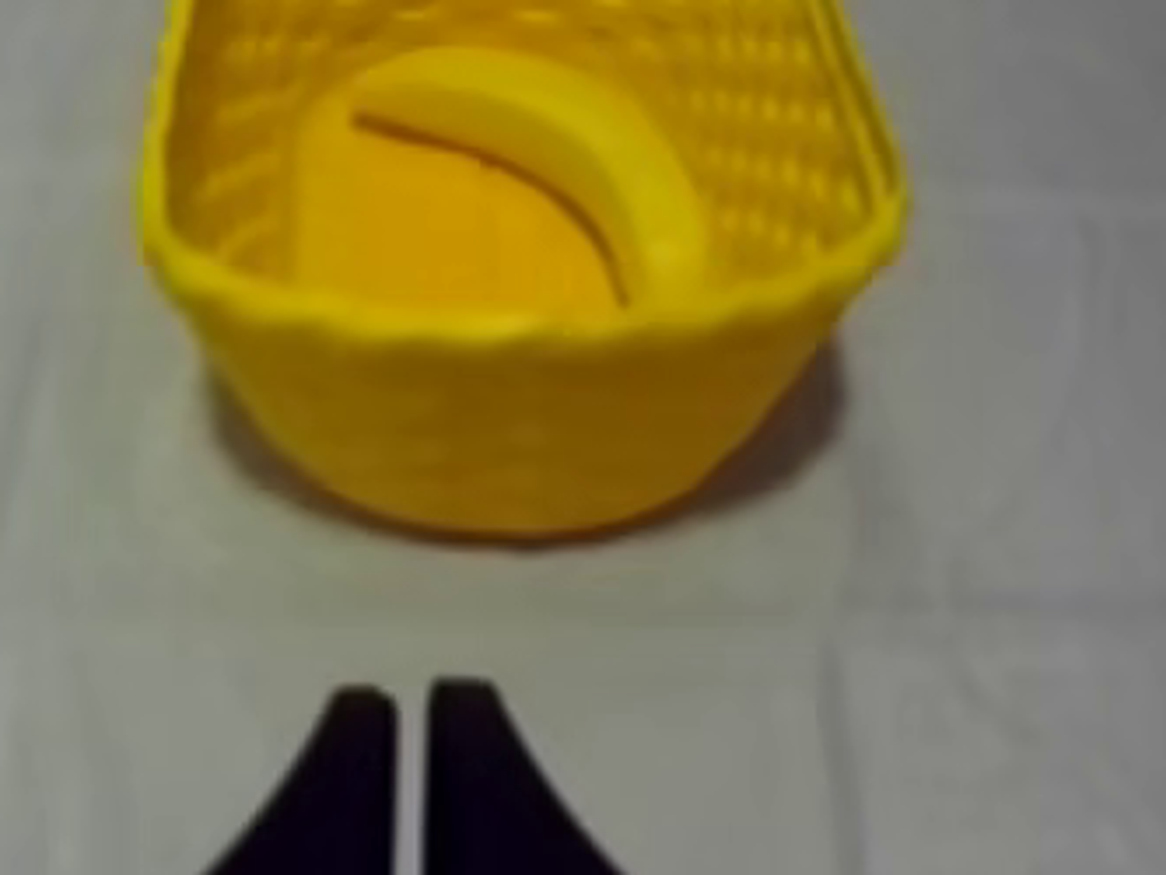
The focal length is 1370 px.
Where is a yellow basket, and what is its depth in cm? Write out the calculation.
Location: (509, 397)
Opposite edges: (141, 178), (905, 178)
Apparent span = 905 - 141 = 764 px
Physical span ≈ 17.7 cm
Distance from the camera = focal length * physical span / apparent span = 1370 * 17.7 / 764 = 31.7 cm
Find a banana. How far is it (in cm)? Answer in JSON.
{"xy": [561, 148], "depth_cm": 44.1}
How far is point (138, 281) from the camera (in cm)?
41.6
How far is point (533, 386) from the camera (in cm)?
28.7
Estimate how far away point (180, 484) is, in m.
0.38
